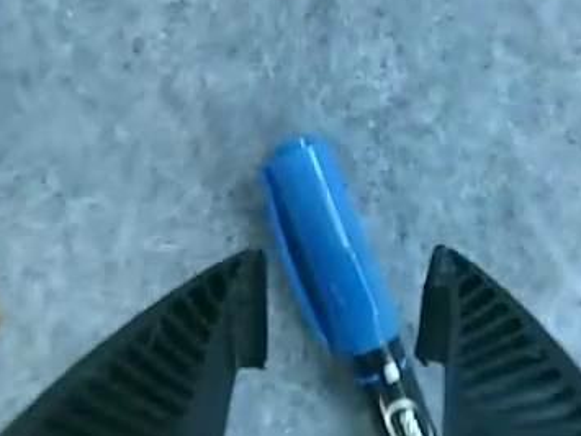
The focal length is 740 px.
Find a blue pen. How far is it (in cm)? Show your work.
Position in the image: (328, 261)
Opposite edges: (328, 346), (397, 317)
Size in the image = sqrt((397 - 328)**2 + (346 - 317)**2) = 75 px
Real size ~ 1.5 cm
Depth = focal length * real size / size in the image = 740 * 1.5 / 75 = 14.8 cm
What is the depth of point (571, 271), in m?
0.160
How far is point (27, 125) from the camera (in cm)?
15.7
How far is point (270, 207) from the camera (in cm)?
15.5
